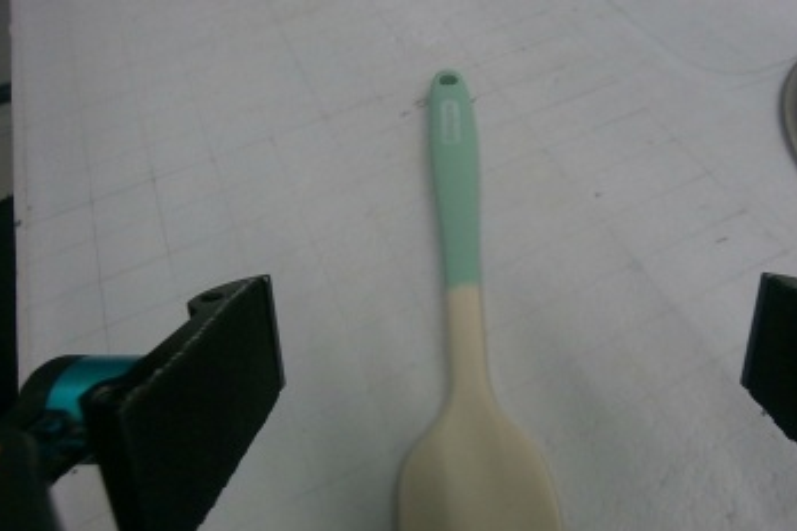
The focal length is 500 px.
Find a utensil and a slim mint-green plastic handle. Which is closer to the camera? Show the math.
Utensil: at (477, 497), depth ≈ 12.9 cm
Slim mint-green plastic handle: at (450, 104), depth ≈ 19.9 cm
Comparison: 12.9 < 19.9
Closer to the camera: utensil
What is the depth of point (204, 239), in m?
0.179
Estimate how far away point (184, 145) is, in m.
0.204
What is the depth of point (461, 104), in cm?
20.1
